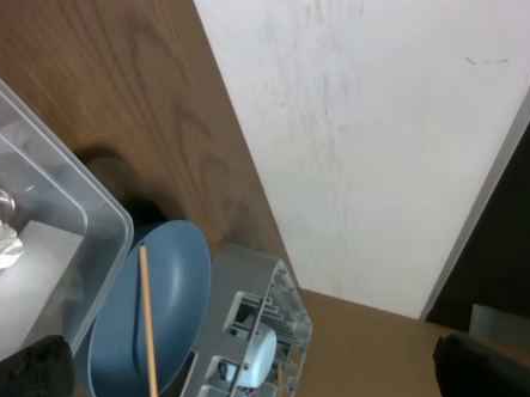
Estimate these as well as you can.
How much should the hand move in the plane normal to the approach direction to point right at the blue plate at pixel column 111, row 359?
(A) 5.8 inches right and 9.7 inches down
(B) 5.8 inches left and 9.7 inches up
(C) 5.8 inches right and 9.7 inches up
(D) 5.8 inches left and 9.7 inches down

D

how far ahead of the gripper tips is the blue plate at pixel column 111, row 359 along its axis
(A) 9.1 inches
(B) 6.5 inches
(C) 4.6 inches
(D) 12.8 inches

A

